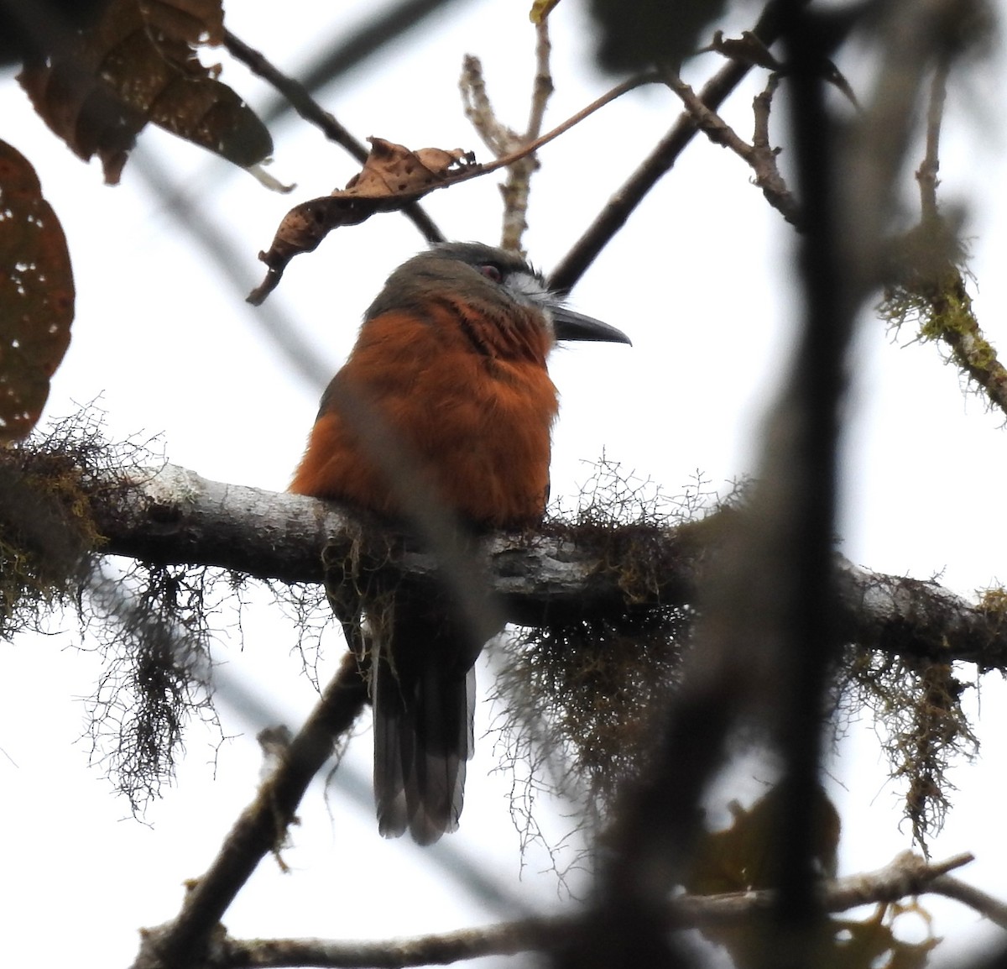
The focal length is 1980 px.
- the bird at x=454, y=460 width across: 9 centimetres
- the bird at x=454, y=460 span: 22 centimetres
- viewer distance to the bird at x=454, y=460: 72 centimetres
